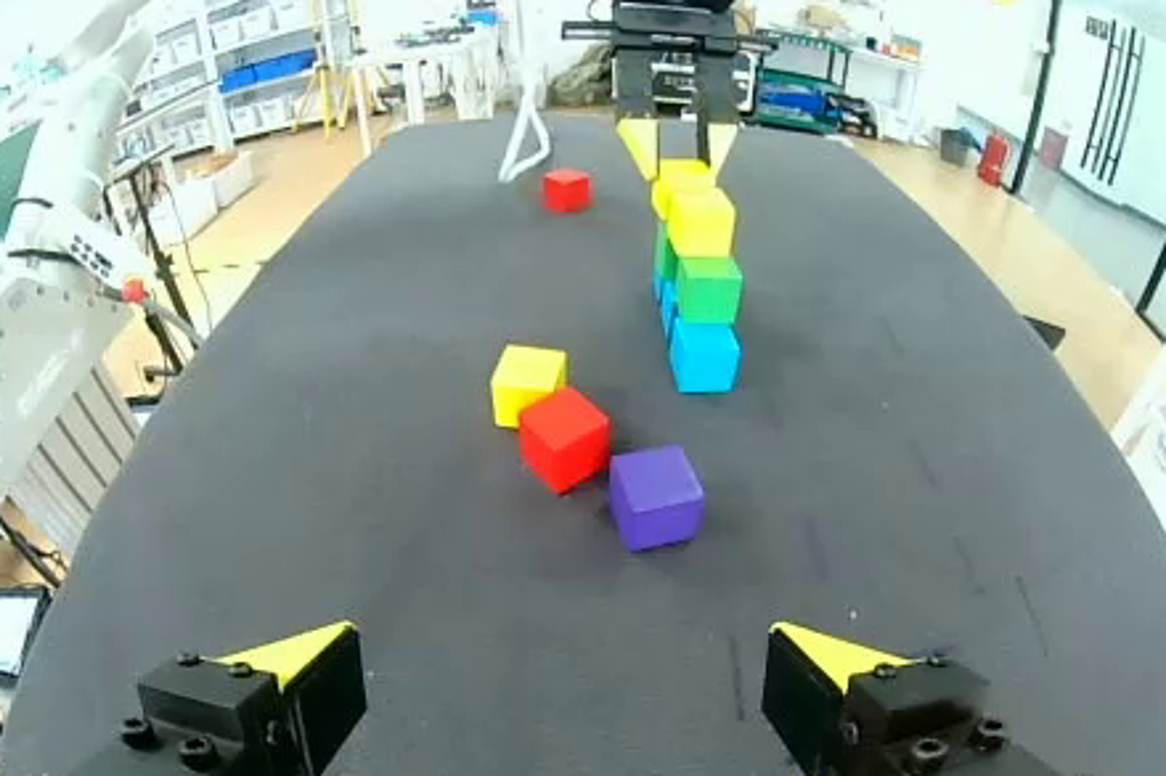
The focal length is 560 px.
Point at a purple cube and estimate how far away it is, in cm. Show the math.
Position in the image: (658, 496)
Opposite edges: (648, 447), (664, 547)
Size in pixels = √((664 − 648)² + (547 − 447)²) = 101 px
Real size ≈ 4.2 cm
Distance = focal length × real size / size in pixels = 560 × 4.2 / 101 = 23.3 cm
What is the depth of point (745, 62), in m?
3.151
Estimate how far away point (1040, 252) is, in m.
2.411
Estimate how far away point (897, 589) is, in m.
0.215
